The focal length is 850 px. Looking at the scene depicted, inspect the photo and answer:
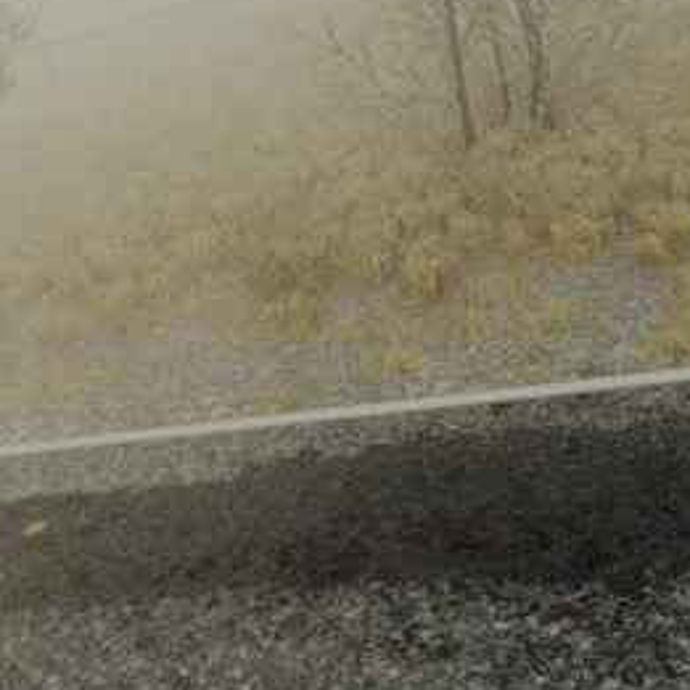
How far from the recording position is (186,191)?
1330 centimetres

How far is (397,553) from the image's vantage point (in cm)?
535

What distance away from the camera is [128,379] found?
27.9 ft

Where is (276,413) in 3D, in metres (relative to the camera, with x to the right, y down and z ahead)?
(-0.59, 0.52, 7.12)

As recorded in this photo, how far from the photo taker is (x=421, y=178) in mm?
10787

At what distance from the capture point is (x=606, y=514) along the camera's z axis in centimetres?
524

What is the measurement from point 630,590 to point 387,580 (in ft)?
4.32

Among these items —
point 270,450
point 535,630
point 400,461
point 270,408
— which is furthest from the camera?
point 270,408

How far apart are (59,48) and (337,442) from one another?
1237 inches

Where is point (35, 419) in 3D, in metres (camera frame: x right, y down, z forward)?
(-3.02, 0.67, 8.26)

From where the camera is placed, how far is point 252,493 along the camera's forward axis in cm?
620

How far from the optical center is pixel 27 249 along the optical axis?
40.6 feet

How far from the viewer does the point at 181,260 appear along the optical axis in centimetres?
1021

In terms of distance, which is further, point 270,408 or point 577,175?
point 577,175

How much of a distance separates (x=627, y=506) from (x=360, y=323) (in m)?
3.60

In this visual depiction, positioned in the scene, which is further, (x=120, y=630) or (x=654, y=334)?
(x=654, y=334)

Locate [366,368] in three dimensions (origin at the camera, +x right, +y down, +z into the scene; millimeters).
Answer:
(162, 156, 7503)

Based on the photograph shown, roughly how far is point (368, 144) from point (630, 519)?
29.9 ft

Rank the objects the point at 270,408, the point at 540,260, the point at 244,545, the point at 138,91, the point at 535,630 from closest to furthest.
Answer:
1. the point at 535,630
2. the point at 244,545
3. the point at 270,408
4. the point at 540,260
5. the point at 138,91

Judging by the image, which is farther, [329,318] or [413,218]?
[413,218]

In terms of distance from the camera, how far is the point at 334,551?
550 centimetres

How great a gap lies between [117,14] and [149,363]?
34184 millimetres
